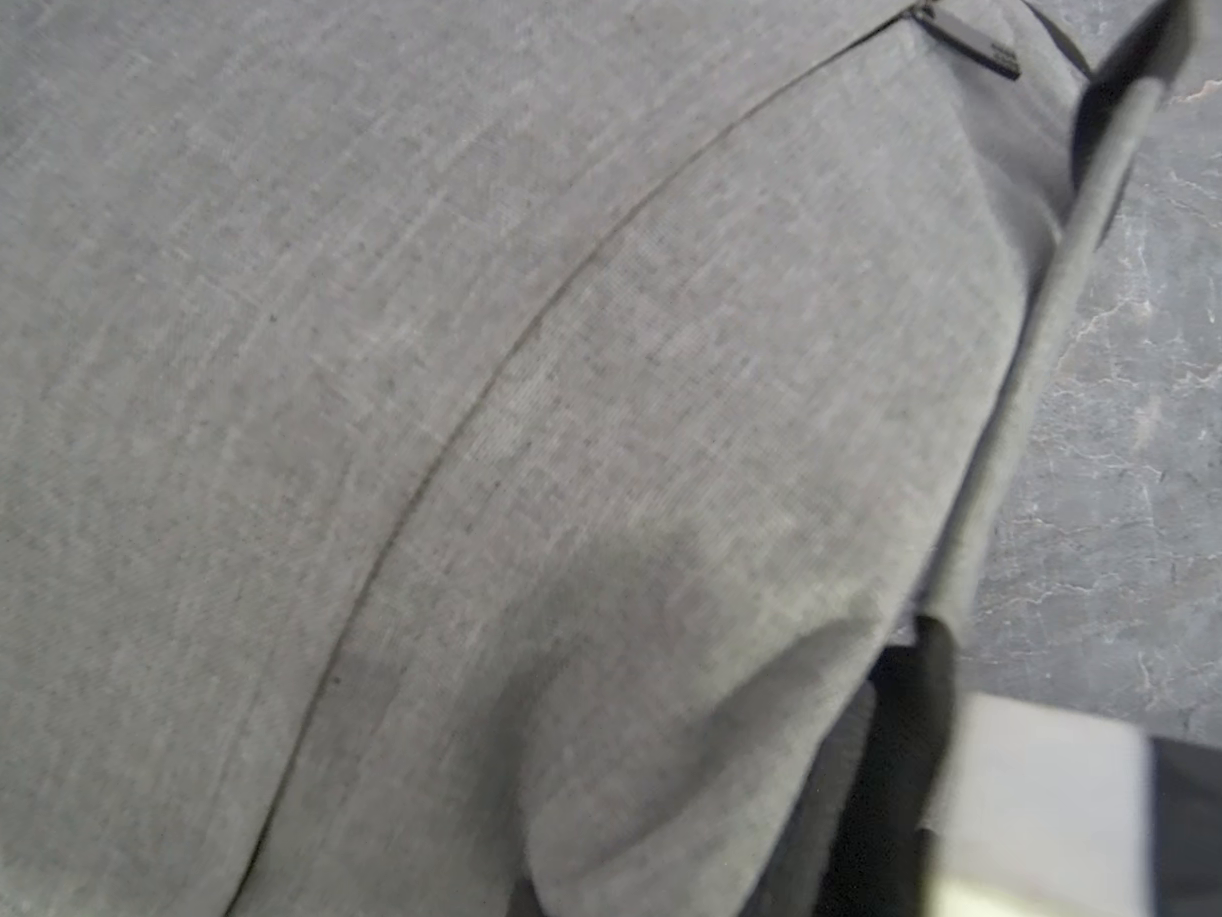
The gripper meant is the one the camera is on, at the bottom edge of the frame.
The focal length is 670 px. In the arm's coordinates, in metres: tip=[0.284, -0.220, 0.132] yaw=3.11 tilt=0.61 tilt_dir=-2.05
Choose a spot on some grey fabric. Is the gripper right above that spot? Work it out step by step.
Grey fabric: pixel (289, 387)
Going straight down, the gripper lands at: (438, 740)
Gap right in the picture ≈ -0.036 m
Gap up in the picture ≈ 0.072 m
Picture right, in the arm's axes = (cos(yaw), sin(yaw)) = (cos(3.11), sin(3.11)) = (-1.000, 0.032)
Picture up, in the arm's axes = (-sin(yaw), cos(yaw)) = (-0.032, -1.000)
Move = gap right × picture right + gap up × picture up = -0.036 × (-1.000, 0.032) + 0.072 × (-0.032, -1.000) = (0.034, -0.073) m
New position = tip + move = (0.284, -0.220) + (0.034, -0.073) = (0.318, -0.293) m
Distance to move = √(0.034² + (-0.073)²) = 0.081 m
Lined up (within 0.02 m)? 0.081 ≥ 0.02, so no
